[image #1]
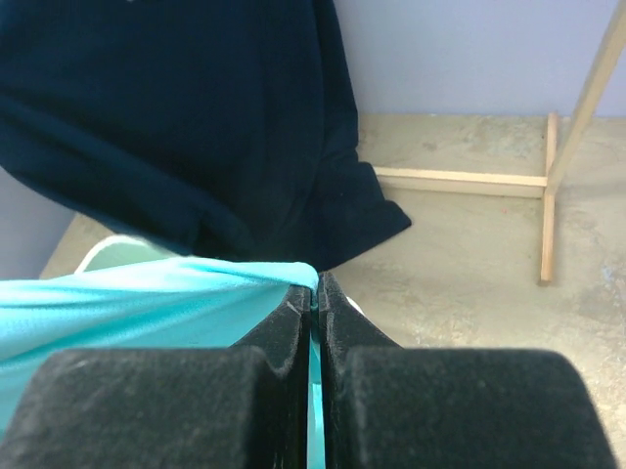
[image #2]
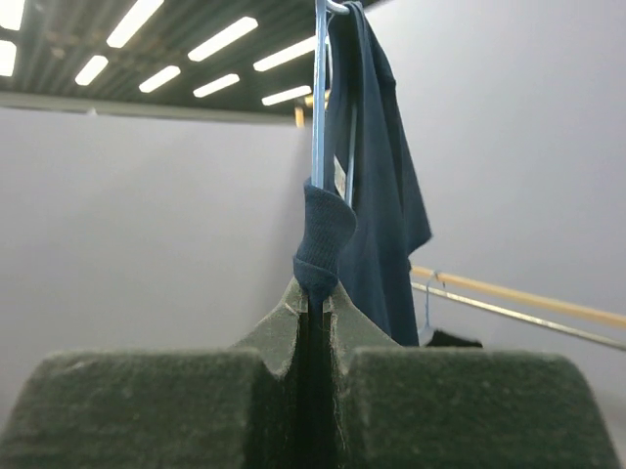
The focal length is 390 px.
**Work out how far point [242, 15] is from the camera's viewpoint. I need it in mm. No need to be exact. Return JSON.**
{"value_mm": 3009}

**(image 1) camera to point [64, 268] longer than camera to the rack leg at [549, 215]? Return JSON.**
{"value": true}

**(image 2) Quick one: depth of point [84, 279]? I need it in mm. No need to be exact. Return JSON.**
{"value_mm": 760}

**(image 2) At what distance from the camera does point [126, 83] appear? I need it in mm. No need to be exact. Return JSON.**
{"value_mm": 3888}

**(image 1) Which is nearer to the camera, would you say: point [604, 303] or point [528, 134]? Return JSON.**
{"value": "point [604, 303]"}

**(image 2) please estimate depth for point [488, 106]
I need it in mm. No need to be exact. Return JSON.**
{"value_mm": 790}

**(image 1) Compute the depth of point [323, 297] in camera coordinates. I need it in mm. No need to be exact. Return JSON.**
{"value_mm": 114}

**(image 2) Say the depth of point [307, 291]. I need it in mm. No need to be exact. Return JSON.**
{"value_mm": 118}

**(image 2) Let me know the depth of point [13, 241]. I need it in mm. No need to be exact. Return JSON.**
{"value_mm": 687}

